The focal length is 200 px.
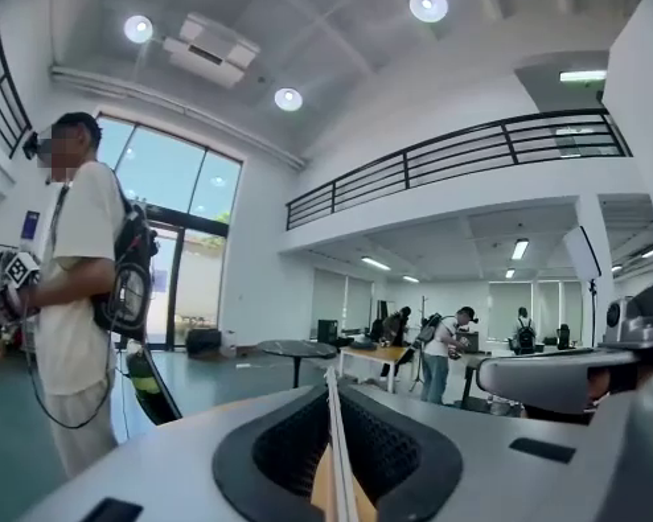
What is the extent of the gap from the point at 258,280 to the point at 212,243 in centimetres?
121.0

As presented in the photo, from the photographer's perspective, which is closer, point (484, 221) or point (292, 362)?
point (484, 221)

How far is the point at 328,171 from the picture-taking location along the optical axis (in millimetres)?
4106

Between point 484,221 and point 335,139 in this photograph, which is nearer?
point 484,221

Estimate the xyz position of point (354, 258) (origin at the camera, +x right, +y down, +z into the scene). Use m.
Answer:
(0.764, -0.076, 5.389)

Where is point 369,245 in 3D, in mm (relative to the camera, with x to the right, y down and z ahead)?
(894, -340, 4159)

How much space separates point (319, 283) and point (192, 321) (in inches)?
124.39

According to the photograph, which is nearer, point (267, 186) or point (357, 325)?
point (267, 186)

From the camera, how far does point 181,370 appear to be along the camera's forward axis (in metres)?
2.195

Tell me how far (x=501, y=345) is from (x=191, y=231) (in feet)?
26.796

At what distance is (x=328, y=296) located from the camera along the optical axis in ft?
18.134

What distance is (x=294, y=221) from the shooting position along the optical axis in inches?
178.92

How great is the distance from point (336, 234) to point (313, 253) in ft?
6.729

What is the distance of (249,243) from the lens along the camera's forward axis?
13.424ft

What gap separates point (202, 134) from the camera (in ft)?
11.615

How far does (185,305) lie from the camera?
3231 mm

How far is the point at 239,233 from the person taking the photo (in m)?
3.975
